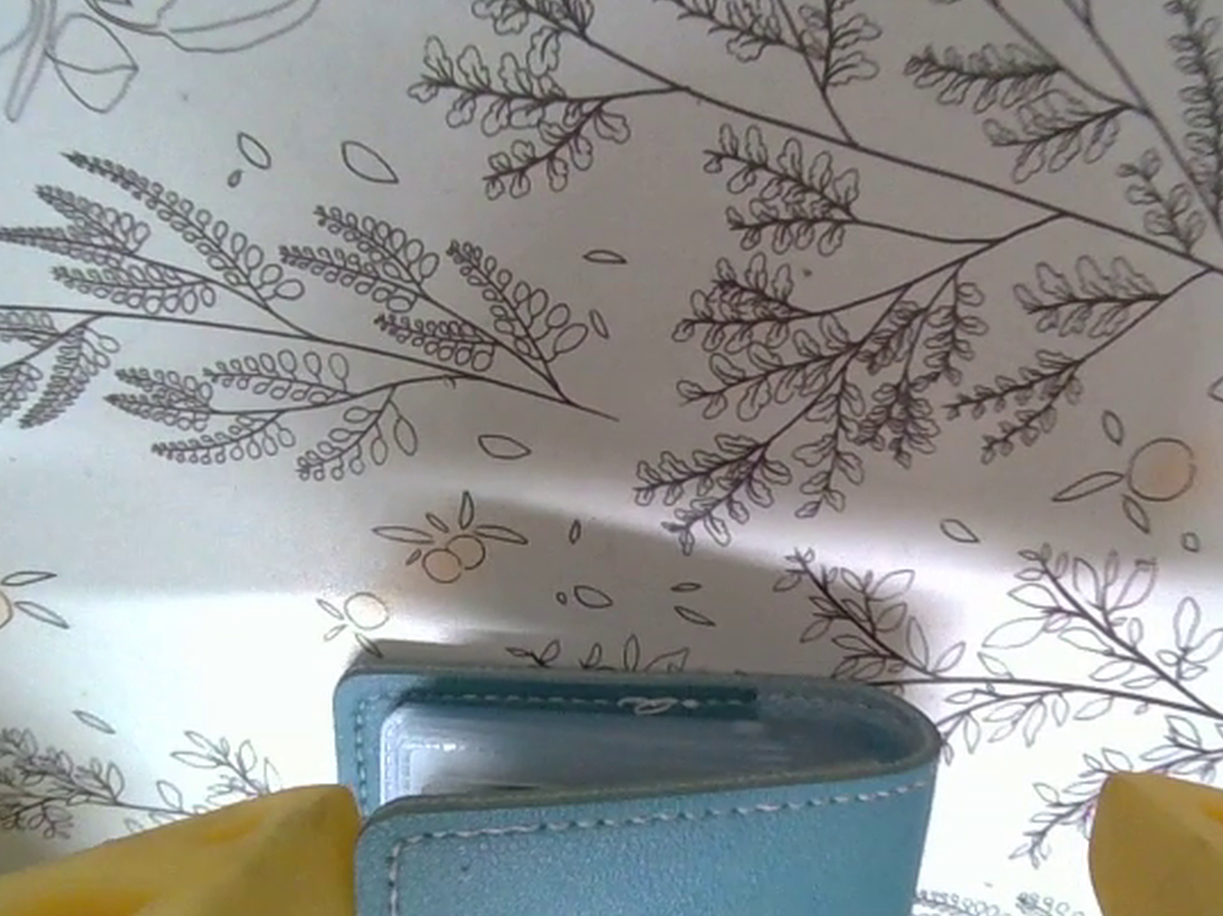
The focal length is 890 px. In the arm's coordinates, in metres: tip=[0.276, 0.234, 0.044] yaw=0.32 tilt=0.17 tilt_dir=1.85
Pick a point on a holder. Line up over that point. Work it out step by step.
Holder: at (670, 894)
Where the gripper would land: (729, 796)
Error right in the picture: about -0.006 m
Error up in the picture: about -0.012 m
Picture right, in the arm's axes = (cos(yaw), sin(yaw)) = (cos(0.32), sin(0.32)) = (0.949, 0.315)
Picture up, in the arm's axes = (-sin(yaw), cos(yaw)) = (-0.315, 0.949)
Move = error right * picture right + error up * picture up = -0.006 * (0.949, 0.315) + (-0.012) * (-0.315, 0.949) = (-0.002, -0.013) m
Target = tip + move = (0.276, 0.234) + (-0.002, -0.013) = (0.274, 0.221) m
Length of the move = sqrt((-0.002)^2 + (-0.013)^2) = 0.013 m
Lined up before moving (within 0.02 m)? 0.013 < 0.02, so yes
